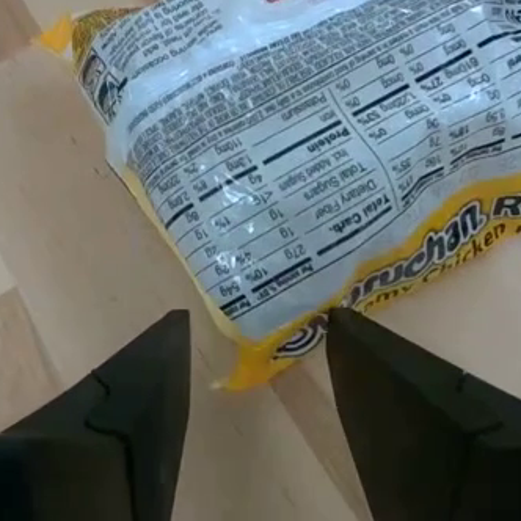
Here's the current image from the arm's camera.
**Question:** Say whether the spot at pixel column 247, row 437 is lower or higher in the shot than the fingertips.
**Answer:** lower

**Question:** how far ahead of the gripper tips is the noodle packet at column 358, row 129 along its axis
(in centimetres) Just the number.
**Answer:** 1.2

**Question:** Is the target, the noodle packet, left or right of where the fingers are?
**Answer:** right

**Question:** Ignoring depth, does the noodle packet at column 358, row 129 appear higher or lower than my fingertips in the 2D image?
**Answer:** higher

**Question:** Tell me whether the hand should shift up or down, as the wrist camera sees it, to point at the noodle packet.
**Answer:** up

